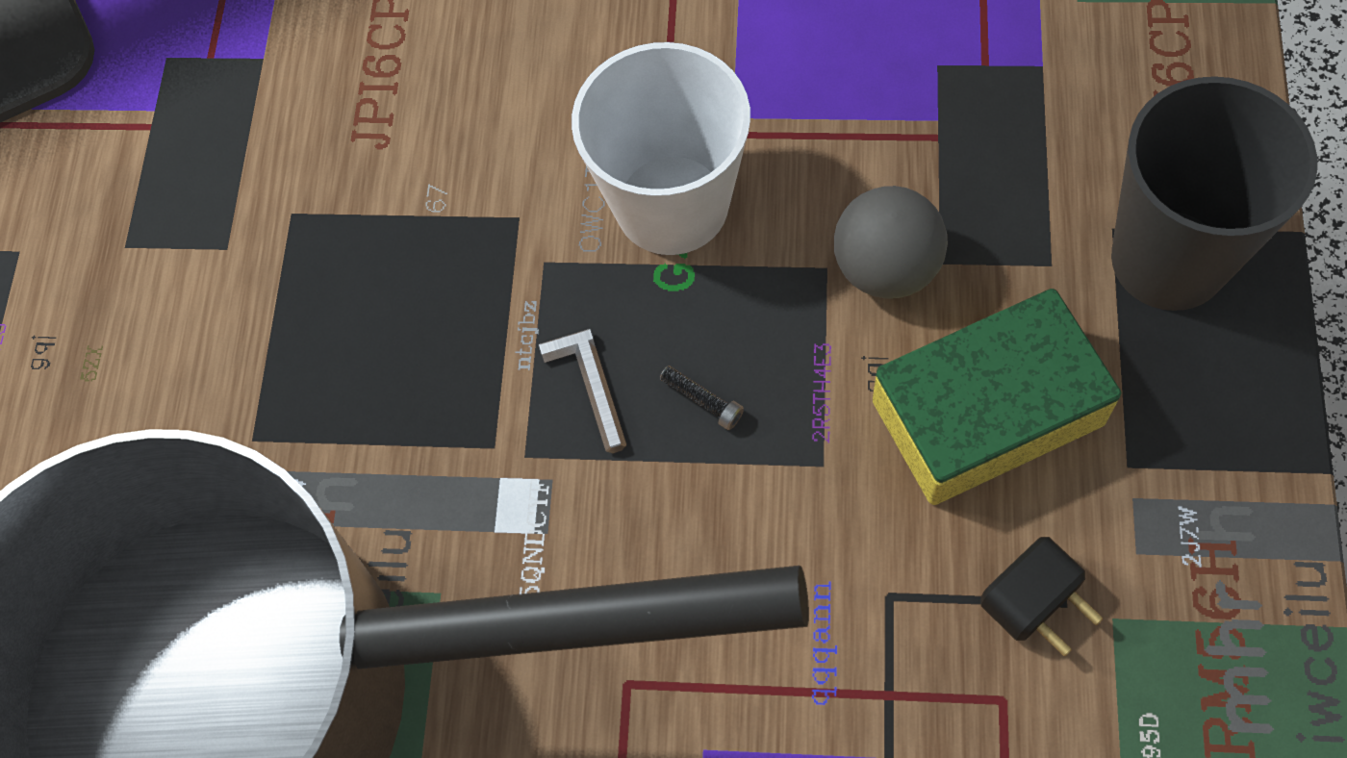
I need the depth offset of the cup at 664,142 relative to the plug at 1036,593, please.
Answer: approx. 10.4 cm
What distance separates point 134,609 from the camera?
Answer: approx. 67.0 cm
How much distance separates the camera from point 845,179?
Answer: approx. 73.6 cm
From the camera, how far is point 10,44?
Answer: approx. 78.6 cm
